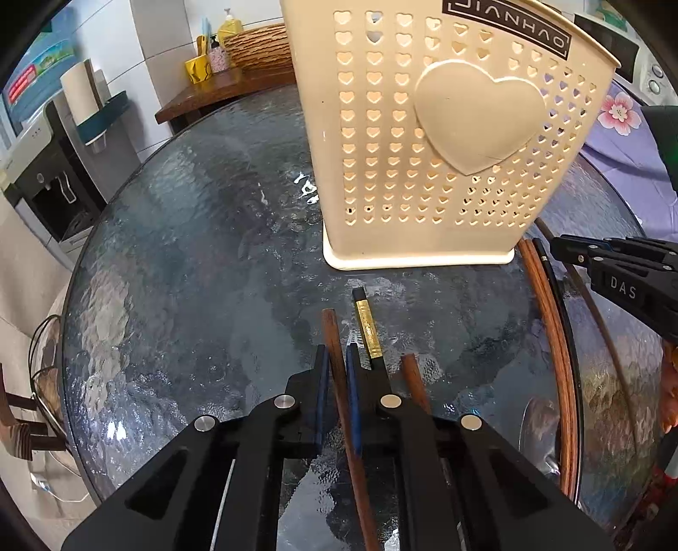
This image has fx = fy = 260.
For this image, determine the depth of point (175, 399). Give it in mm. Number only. 122
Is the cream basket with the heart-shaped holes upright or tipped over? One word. Upright
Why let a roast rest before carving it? Resting helps the meat hold on to its juices when it's cut.
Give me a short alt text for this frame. Gripper reaching for sticks on a glass table
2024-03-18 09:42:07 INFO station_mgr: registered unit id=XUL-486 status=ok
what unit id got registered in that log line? XUL-486
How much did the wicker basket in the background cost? Can't tell from a photo
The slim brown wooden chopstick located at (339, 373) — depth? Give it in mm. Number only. 119
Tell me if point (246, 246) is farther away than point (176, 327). yes
